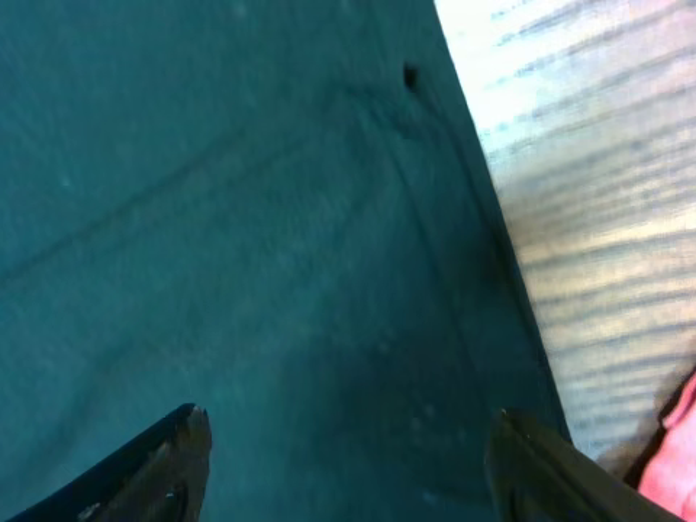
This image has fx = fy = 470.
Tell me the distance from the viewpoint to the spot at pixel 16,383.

About 0.190 meters.

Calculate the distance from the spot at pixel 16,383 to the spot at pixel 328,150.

About 0.160 meters.

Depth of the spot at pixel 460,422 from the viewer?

About 0.154 meters.

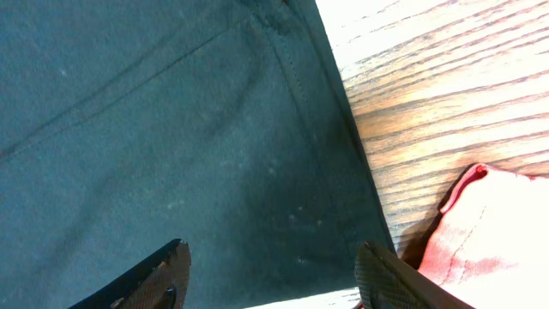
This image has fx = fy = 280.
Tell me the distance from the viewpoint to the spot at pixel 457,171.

About 0.133 meters.

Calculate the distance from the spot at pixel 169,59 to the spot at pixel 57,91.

About 0.074 meters.

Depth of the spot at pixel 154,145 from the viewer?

About 0.156 meters.

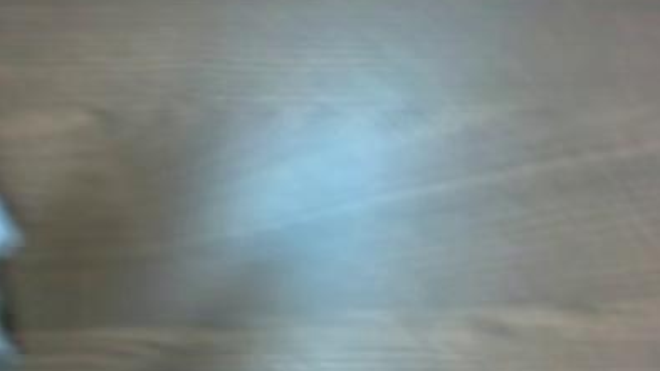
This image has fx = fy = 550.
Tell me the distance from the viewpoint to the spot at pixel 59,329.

About 0.281 meters.

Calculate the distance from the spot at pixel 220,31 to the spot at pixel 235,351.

About 0.181 meters.

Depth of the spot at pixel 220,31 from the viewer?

About 0.309 meters.

